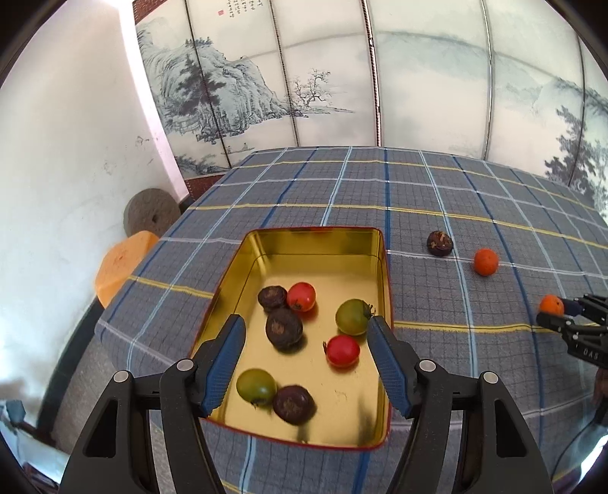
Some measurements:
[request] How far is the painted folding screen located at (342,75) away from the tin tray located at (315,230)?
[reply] ~883 millimeters
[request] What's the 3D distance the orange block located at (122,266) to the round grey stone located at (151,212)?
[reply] ~858 millimeters
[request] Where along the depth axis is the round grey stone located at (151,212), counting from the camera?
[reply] ~1348 millimeters
